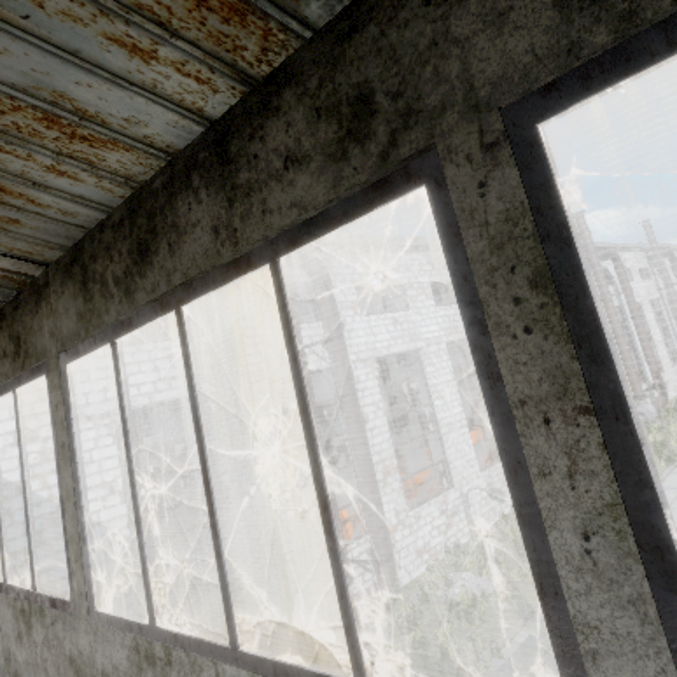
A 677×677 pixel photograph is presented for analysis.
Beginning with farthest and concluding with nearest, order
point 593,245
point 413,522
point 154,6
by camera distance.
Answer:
point 593,245 > point 413,522 > point 154,6

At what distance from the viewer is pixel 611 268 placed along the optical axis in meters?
38.0

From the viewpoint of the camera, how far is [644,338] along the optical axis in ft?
117

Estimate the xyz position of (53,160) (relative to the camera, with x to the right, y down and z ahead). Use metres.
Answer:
(-1.30, -0.83, 2.49)

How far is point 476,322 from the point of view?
1461 mm

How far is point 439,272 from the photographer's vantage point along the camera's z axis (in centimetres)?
2371

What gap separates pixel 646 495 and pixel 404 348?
19895 millimetres

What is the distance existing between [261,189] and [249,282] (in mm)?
14965

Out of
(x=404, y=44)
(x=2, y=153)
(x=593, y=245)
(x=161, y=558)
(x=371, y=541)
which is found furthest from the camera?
(x=593, y=245)

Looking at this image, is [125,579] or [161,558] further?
[161,558]

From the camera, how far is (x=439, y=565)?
17338 mm

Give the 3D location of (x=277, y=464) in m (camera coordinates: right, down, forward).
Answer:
(-1.68, 3.33, 16.25)

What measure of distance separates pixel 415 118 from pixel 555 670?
13501mm

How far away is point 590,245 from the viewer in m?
33.3

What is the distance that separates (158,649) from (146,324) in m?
1.52

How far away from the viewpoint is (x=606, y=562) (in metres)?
1.31

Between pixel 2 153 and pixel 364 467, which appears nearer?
pixel 2 153

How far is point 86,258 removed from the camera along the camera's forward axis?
318 cm

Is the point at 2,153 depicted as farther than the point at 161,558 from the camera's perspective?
No

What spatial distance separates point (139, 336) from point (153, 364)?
16568 millimetres

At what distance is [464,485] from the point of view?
855 inches

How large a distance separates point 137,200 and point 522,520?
222 cm

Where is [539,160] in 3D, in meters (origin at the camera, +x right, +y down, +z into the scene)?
(0.48, -0.43, 1.28)
